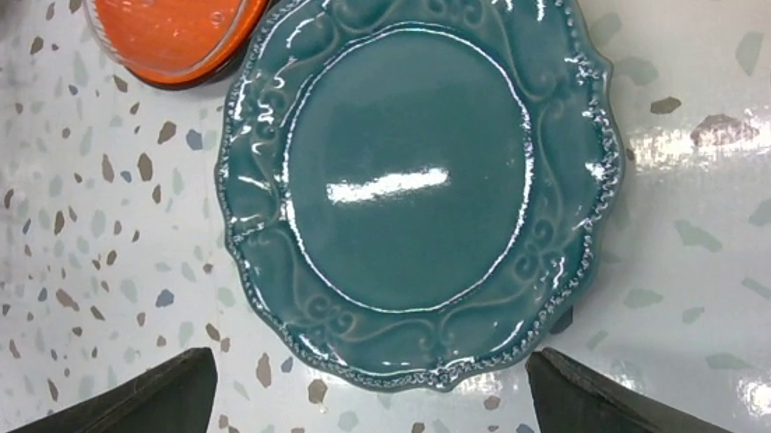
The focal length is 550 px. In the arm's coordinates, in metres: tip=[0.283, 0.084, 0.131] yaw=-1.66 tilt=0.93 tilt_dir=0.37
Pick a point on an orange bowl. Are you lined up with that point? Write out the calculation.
Orange bowl: at (172, 13)
Going straight down, the gripper lands at: (492, 320)
Error right in the image ≈ -0.187 m
Error up in the image ≈ 0.165 m
Image right, in the arm's axes = (cos(yaw), sin(yaw)) = (cos(-1.66), sin(-1.66)) = (-0.089, -0.996)
Image up, in the arm's axes = (-sin(yaw), cos(yaw)) = (0.996, -0.089)
Move = error right × image right + error up × image up = -0.187 × (-0.089, -0.996) + 0.165 × (0.996, -0.089) = (0.181, 0.172) m
Goal = tip + move = (0.283, 0.084) + (0.181, 0.172) = (0.464, 0.256) m
Distance to move = √(0.181² + 0.172²) = 0.250 m
Lined up (within 0.02 m)? 0.250 ≥ 0.02, so no
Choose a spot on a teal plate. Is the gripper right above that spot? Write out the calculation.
Teal plate: at (421, 169)
Going straight down, the gripper lands at: (492, 320)
Error right in the image ≈ -0.038 m
Error up in the image ≈ 0.068 m
Image right, in the arm's axes = (cos(yaw), sin(yaw)) = (cos(-1.66), sin(-1.66)) = (-0.089, -0.996)
Image up, in the arm's axes = (-sin(yaw), cos(yaw)) = (0.996, -0.089)
Move = error right × image right + error up × image up = -0.038 × (-0.089, -0.996) + 0.068 × (0.996, -0.089) = (0.071, 0.032) m
Goal = tip + move = (0.283, 0.084) + (0.071, 0.032) = (0.354, 0.116) m
Distance to move = √(0.071² + 0.032²) = 0.078 m
Lined up (within 0.02 m)? 0.078 ≥ 0.02, so no
